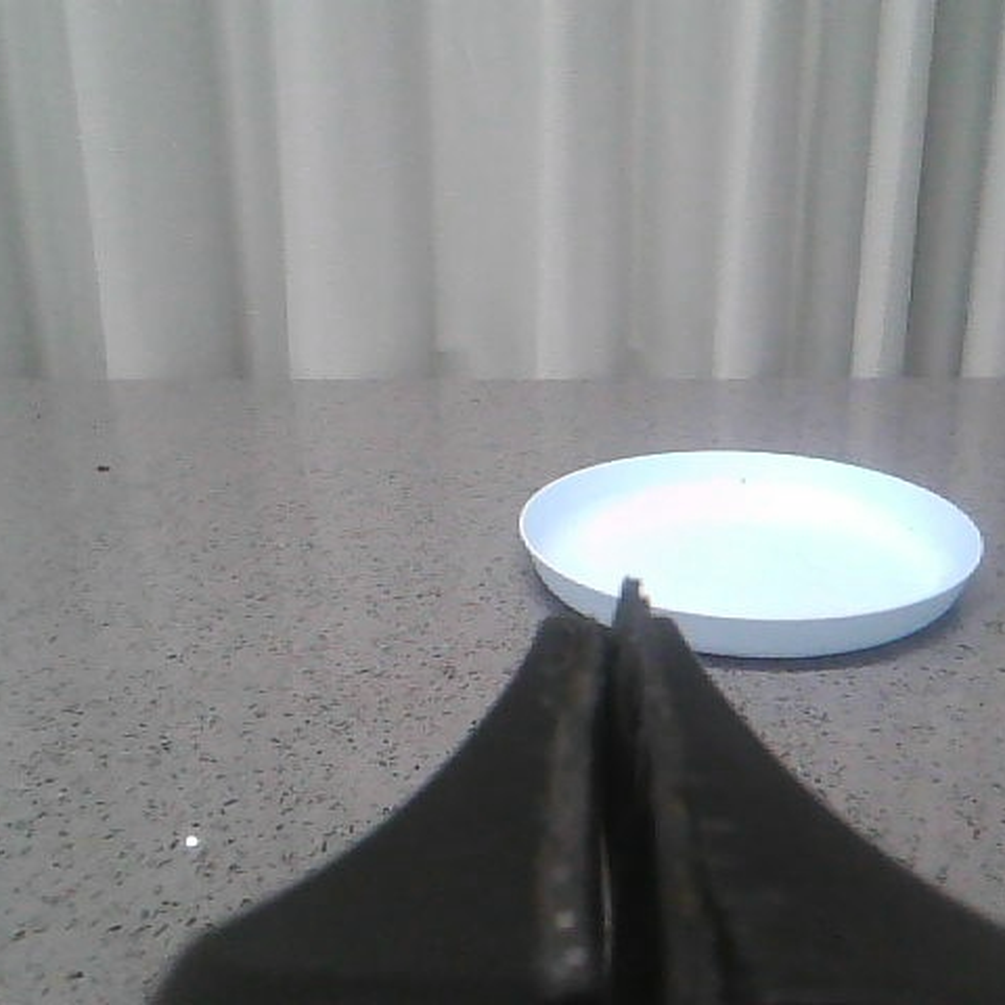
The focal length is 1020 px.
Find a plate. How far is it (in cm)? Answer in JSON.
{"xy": [771, 553], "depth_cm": 43.8}
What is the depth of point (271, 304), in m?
0.74
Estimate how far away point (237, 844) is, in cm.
25.8
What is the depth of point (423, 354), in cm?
75.4
